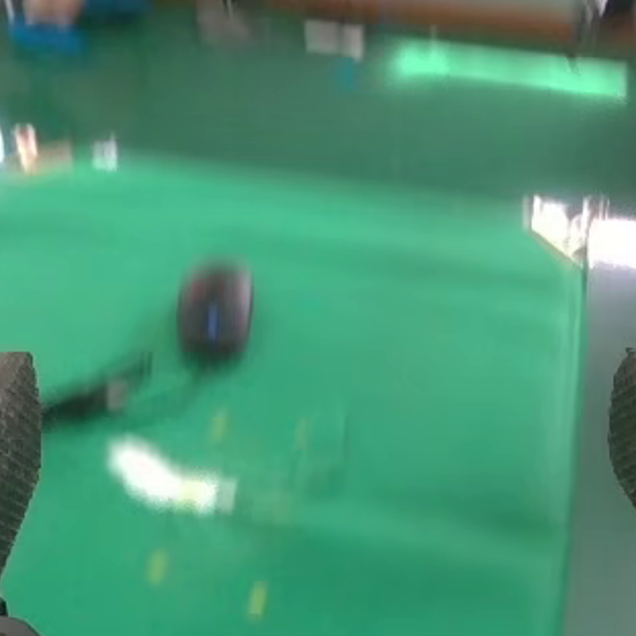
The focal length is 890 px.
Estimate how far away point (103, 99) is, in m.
2.90
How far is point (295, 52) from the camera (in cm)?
313.0
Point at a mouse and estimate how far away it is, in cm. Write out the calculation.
Pixel: (217, 287)
Opposite edges: (176, 313), (250, 313)
Size in the image = 250 - 176 = 74 px
True size ≈ 5.9 cm
Depth = focal length * true size / size in the image = 890 * 5.9 / 74 = 71.0 cm
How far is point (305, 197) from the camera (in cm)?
89.3
